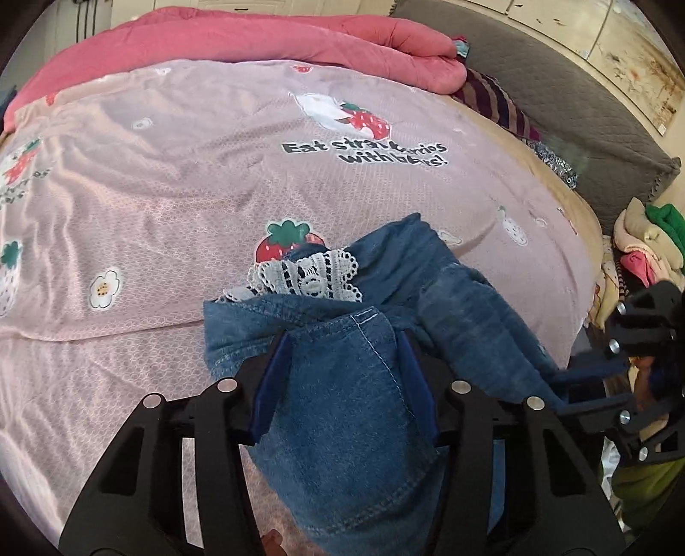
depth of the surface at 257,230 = 0.205m
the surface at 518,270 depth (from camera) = 0.268m
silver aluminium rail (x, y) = no silver aluminium rail in view
